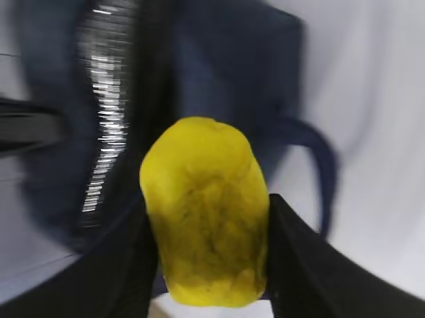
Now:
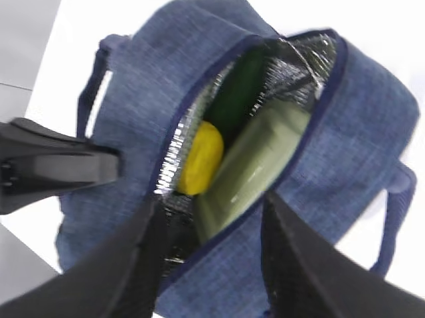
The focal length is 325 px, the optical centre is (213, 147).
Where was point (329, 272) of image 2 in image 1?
on the gripper
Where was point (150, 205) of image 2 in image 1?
on the gripper
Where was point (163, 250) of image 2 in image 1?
on the gripper
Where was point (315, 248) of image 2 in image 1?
on the gripper
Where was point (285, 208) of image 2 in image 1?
on the gripper
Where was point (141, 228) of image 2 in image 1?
on the gripper
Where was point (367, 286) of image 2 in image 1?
on the gripper
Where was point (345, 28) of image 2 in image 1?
out of view
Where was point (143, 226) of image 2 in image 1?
on the gripper
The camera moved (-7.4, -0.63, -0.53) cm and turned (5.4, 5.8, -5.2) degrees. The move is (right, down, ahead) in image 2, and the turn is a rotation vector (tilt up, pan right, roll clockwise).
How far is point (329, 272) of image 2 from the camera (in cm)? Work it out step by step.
Same point in image 1: it moves with the camera, so can't triangulate
Estimated depth ≈ 7.2 cm
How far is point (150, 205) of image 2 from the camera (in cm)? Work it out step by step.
Same point in image 1: it moves with the camera, so can't triangulate
Estimated depth ≈ 10.5 cm
